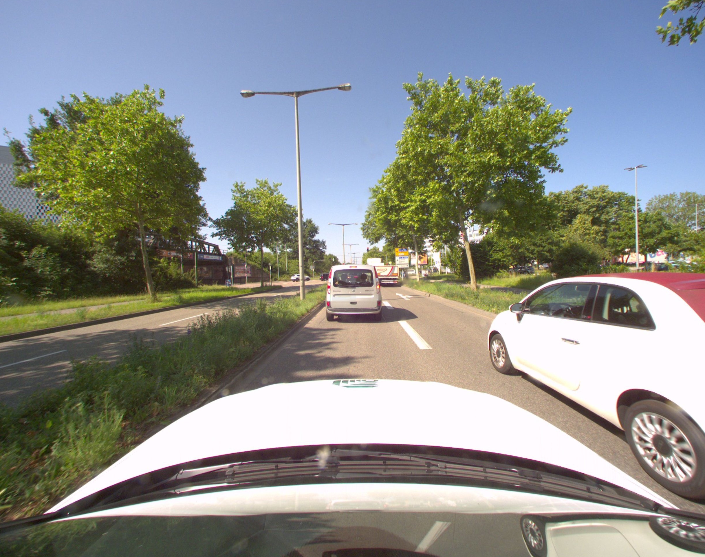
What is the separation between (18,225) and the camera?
2136cm

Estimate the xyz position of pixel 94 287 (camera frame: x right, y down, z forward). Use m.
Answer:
(-22.28, 0.78, 24.16)

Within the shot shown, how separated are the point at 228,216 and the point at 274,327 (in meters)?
26.4

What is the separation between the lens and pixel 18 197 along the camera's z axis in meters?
65.3

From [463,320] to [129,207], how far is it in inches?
699

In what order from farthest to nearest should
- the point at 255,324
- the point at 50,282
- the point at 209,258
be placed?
the point at 209,258, the point at 50,282, the point at 255,324

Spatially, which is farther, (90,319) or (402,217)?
(402,217)

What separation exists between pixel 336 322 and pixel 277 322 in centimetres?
217

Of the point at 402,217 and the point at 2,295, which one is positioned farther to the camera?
the point at 402,217

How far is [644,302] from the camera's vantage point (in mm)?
2181

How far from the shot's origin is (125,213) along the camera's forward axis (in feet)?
52.4

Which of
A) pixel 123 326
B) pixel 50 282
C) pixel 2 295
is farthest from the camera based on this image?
pixel 50 282

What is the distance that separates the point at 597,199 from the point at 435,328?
291 feet

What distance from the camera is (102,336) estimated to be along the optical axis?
7858mm

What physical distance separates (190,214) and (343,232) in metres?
34.4

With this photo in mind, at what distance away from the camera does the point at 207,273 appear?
61.0 metres

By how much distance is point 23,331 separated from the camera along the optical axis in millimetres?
8265

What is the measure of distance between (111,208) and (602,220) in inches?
4158

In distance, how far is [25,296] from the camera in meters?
18.5

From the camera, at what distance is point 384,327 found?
7.87 meters

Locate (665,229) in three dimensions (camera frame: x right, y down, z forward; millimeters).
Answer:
(38065, -5894, 34206)

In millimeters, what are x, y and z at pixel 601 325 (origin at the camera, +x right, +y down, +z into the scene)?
(2267, 424, 2580)
